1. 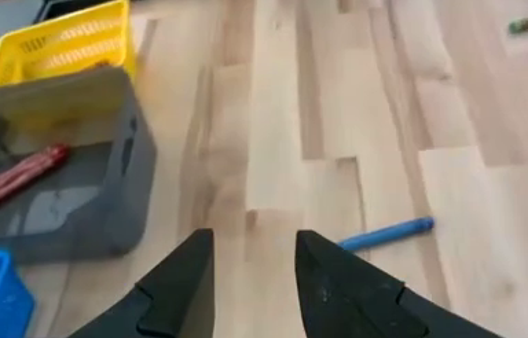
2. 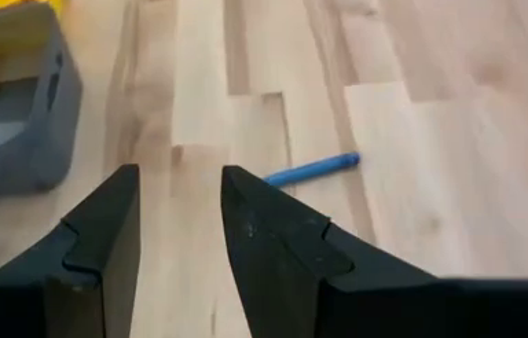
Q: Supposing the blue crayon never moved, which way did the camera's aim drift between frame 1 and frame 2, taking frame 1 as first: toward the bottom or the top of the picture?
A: the bottom
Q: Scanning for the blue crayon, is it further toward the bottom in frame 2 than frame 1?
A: no
